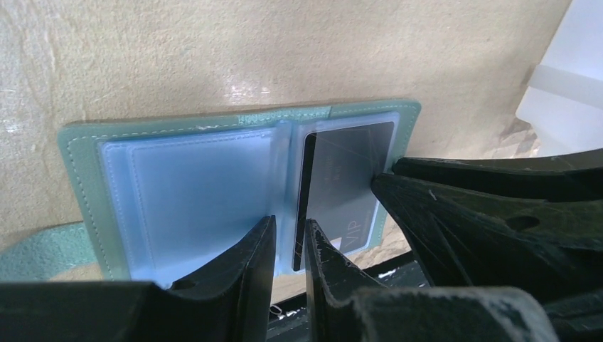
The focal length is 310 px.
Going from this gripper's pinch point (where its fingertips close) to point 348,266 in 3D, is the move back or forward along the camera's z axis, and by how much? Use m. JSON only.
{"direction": "back", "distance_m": 0.060}

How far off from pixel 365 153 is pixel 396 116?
0.085 feet

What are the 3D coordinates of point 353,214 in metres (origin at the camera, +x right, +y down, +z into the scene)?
(0.028, 0.025, 0.187)

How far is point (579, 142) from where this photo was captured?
0.189 m

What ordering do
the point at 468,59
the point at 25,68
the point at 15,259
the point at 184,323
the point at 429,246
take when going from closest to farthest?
the point at 184,323 < the point at 25,68 < the point at 15,259 < the point at 429,246 < the point at 468,59

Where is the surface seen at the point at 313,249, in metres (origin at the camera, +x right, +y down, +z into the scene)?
(0.003, 0.025, 0.101)

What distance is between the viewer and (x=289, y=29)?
11.5 cm

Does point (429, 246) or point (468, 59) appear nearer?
point (429, 246)

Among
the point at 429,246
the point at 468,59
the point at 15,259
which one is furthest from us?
the point at 468,59

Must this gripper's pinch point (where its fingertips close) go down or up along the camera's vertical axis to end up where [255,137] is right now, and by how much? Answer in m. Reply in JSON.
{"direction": "up", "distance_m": 0.040}

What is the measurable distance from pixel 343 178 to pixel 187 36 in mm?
100

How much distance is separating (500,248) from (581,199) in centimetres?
3.5

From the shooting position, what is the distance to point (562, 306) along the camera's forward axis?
0.314 feet

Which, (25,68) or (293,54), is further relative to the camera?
(293,54)

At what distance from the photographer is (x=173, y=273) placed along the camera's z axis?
0.146 meters

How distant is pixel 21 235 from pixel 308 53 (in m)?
0.125

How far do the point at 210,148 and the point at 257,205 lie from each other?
0.128 feet

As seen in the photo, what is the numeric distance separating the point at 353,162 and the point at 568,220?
9.2 centimetres

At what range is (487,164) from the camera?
14.0 cm

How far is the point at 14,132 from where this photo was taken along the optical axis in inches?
3.62

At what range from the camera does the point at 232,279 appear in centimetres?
7.6

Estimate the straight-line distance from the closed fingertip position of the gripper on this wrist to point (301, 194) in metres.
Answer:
0.017

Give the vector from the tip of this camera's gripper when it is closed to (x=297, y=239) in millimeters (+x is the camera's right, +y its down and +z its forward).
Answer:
(3, 12, 23)

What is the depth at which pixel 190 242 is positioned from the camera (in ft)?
0.464

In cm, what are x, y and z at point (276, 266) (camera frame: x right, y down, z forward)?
(-1.7, 5.4, 17.9)

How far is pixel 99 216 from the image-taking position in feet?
0.383

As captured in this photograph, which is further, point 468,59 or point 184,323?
point 468,59
